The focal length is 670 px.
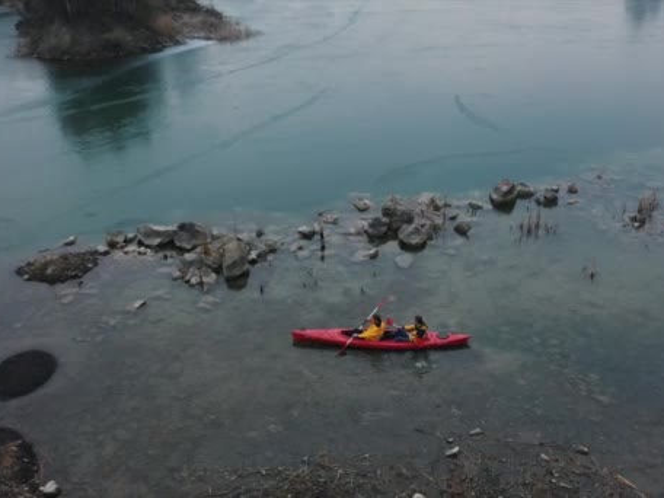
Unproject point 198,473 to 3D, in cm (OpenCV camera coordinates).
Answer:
(-338, 572, 1712)

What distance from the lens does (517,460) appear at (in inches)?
665

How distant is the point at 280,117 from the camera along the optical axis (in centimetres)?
4687

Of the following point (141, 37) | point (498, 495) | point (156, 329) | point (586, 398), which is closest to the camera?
point (498, 495)

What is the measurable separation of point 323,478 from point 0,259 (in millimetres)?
19161

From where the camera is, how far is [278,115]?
47.1 metres

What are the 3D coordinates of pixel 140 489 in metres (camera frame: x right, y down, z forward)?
(-4.73, 5.97, 16.73)

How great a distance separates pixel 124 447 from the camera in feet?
59.5

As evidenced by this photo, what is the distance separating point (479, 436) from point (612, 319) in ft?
27.1

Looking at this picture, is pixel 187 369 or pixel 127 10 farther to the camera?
pixel 127 10

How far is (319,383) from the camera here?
20.2m

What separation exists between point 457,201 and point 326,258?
29.0 feet

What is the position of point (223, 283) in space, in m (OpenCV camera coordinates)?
(-4.19, 1.33, 26.01)

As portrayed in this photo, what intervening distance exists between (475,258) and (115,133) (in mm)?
28048

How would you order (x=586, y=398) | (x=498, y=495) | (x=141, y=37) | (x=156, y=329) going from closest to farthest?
(x=498, y=495), (x=586, y=398), (x=156, y=329), (x=141, y=37)

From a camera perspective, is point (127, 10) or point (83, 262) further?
point (127, 10)

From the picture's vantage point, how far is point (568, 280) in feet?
84.1

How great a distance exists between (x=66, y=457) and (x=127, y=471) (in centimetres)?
183

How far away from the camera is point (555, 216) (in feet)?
101

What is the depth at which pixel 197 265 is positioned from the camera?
26.6 m

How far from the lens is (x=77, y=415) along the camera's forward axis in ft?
63.7

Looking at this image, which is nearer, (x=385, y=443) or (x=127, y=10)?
(x=385, y=443)

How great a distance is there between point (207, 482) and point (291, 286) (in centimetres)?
994
